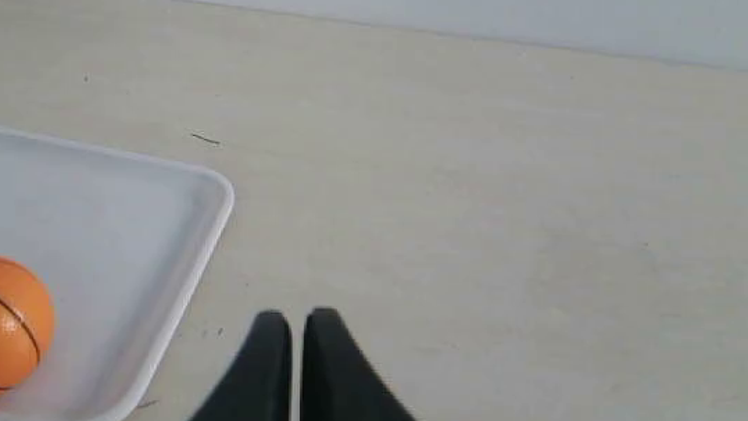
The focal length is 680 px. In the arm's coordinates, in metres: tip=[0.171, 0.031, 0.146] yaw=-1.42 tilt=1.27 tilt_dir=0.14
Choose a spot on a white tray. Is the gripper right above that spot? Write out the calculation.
White tray: at (97, 199)
Where the gripper would land: below the image
Gap right in the image ≈ -0.111 m
Gap up in the image ≈ 0.246 m
Image right, in the arm's axes = (cos(yaw), sin(yaw)) = (cos(-1.42), sin(-1.42)) = (0.150, -0.989)
Image up, in the arm's axes = (-sin(yaw), cos(yaw)) = (0.989, 0.150)
Move = gap right · image right + gap up · image up = -0.111 · (0.150, -0.989) + 0.246 · (0.989, 0.150) = (0.227, 0.147) m
Target = tip + move = (0.171, 0.031) + (0.227, 0.147) = (0.398, 0.178) m
Distance to move = √(0.227² + 0.147²) = 0.270 m
Lined up (within 0.02 m)? 0.270 ≥ 0.02, so no
